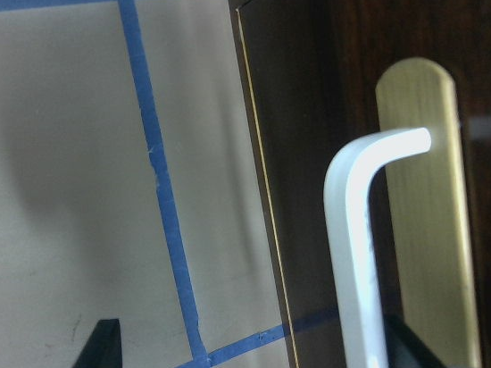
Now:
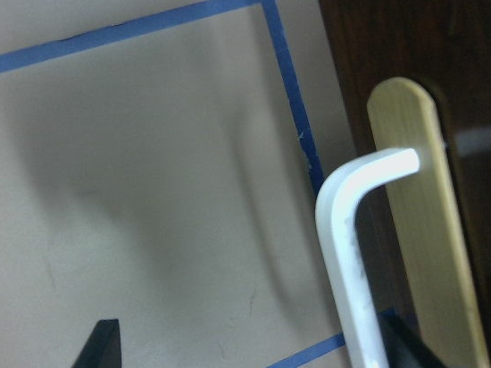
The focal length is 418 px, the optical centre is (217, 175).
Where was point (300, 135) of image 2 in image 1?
[150, 149]
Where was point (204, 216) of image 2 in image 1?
[28, 226]
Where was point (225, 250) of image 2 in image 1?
[50, 267]
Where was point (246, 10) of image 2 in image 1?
[99, 5]
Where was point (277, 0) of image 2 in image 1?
[136, 0]
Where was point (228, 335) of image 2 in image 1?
[45, 362]
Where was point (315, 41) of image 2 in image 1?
[176, 51]
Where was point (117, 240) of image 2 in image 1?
out of view
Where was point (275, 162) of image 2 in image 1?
[119, 175]
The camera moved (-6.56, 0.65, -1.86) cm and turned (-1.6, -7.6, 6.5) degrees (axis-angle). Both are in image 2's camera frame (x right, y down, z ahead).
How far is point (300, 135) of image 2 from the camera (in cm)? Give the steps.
Same point in image 1: (150, 149)
Lens distortion: small
Without the rotation = (150, 149) rotated by (1.6, 7.6, -6.5) degrees = (203, 142)
Disparity in x = 203 - 300 = -97 px
Pixels from centre = 203 - 217 = -14 px
Depth = (focal length * move right - pixels from centre * move ahead) / disparity = (418 * (-6.56) - (-14) * (-1.86)) / (-97) = (-2742.08 - 26.04) / (-97) = -2768.12 / (-97) = 28.5 cm
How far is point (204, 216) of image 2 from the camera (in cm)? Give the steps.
Same point in image 1: (28, 226)
Lens distortion: small
Without the rotation = (28, 226) rotated by (1.6, 7.6, -6.5) degrees = (98, 229)
Disparity in x = 98 - 204 = -106 px
Pixels from centre = 98 - 217 = -119 px
Depth = (focal length * move right - pixels from centre * move ahead) / disparity = (418 * (-6.56) - (-119) * (-1.86)) / (-106) = (-2742.08 - 221.34) / (-106) = -2963.42 / (-106) = 28.0 cm
